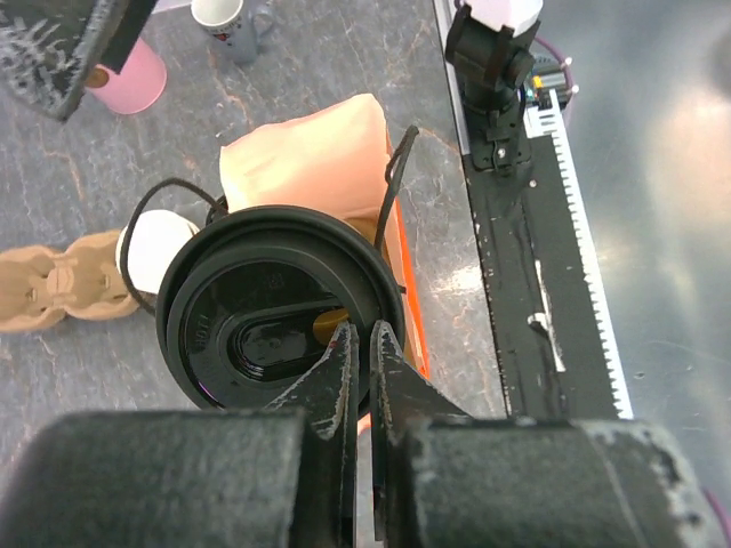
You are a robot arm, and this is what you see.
In the real scene, the spot at pixel (135, 367) and the spot at pixel (149, 304) are separated by 105 millimetres, point to point.
Measured from the camera, the spot at pixel (424, 63) is 603 millimetres away.
The spot at pixel (57, 25) and the spot at pixel (699, 172) differ in depth, and the closer of them is the spot at pixel (57, 25).
Looking through the camera, the spot at pixel (316, 226) is about 148 millimetres away.
The distance between the lens and the spot at pixel (149, 304) is 525 millimetres.
The straight-line distance between the spot at pixel (573, 317) and the spot at pixel (424, 63) is 383 millimetres.
The camera sees the spot at pixel (135, 367) at a depth of 572 millimetres.
